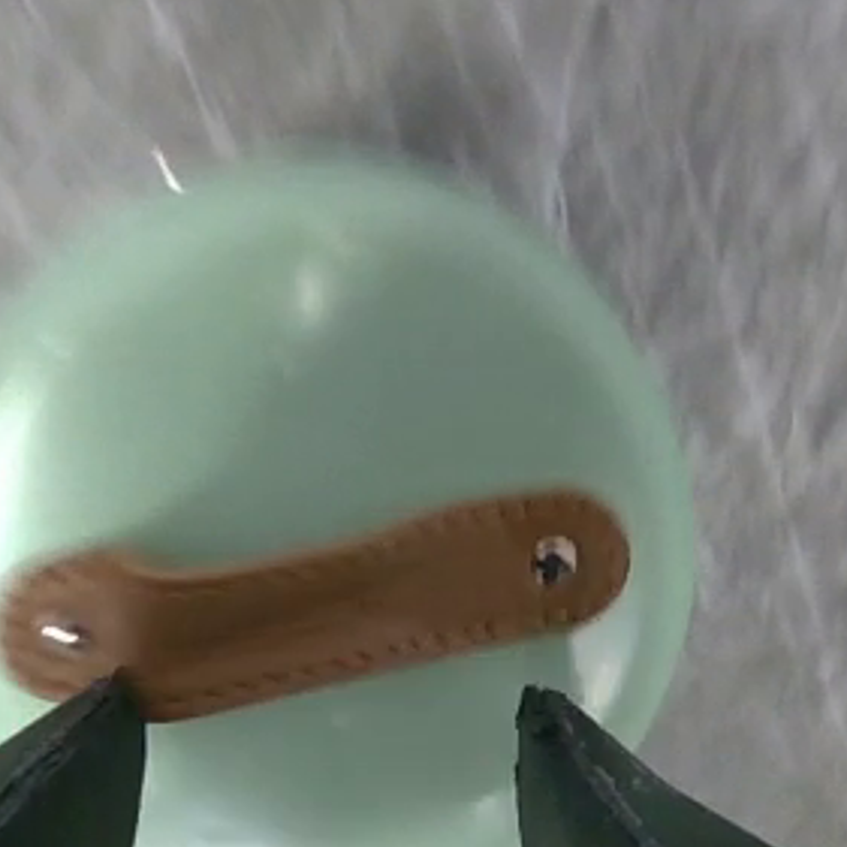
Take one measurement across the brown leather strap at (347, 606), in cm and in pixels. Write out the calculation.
Real size ≈ 8.3 cm
Endpoints: (0, 653), (628, 569)
Size in the image = √((628 − 0)² + (653 − 569)²) = 634 px
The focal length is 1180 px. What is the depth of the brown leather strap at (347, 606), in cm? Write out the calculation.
Depth = focal length × real size / size in the image = 1180 × 8.3 / 634 = 15.4 cm
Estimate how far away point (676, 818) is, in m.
0.10
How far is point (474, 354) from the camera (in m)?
0.15
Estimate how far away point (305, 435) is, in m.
0.15
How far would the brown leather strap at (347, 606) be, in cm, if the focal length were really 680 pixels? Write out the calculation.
Depth = focal length × real size / size in the image = 680 × 8.3 / 634 = 8.9 cm
